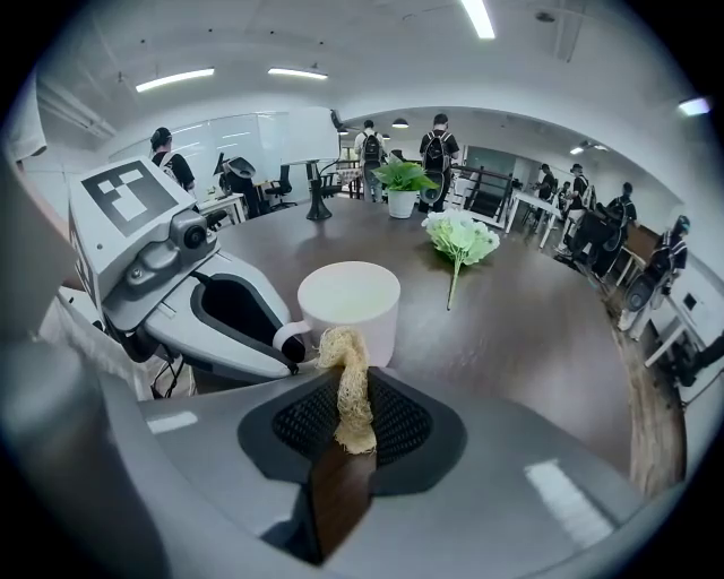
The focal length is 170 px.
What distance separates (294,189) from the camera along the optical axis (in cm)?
373.7

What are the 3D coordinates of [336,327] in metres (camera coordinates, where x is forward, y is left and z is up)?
(0.115, 0.016, -0.029)

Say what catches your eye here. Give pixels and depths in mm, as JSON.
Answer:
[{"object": "loofah scrubber", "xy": [348, 385], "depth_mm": 96}]

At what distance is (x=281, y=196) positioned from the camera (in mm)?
3585

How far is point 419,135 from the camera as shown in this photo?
329.1 centimetres

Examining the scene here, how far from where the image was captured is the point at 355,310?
0.114 m

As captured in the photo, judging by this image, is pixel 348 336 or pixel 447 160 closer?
pixel 348 336

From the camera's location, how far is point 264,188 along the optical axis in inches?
125.77

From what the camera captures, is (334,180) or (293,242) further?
(334,180)

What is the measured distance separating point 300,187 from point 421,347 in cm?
466.3

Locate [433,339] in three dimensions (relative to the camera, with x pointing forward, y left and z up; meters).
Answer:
(0.199, -0.092, -0.069)

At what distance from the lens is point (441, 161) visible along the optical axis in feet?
5.775

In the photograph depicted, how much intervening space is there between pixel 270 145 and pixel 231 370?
4.797 metres

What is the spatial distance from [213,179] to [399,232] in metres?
2.390

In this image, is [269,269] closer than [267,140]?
Yes

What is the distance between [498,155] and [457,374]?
5004 mm

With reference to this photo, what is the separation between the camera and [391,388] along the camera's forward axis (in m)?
0.080

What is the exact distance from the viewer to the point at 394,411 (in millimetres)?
75
